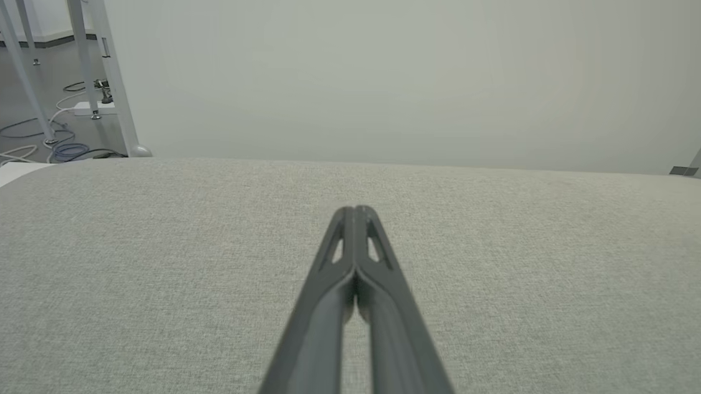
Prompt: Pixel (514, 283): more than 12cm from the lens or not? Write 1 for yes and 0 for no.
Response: 1

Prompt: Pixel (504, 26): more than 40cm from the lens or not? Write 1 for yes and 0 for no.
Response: 1

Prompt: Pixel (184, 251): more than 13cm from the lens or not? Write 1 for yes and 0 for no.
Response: 1

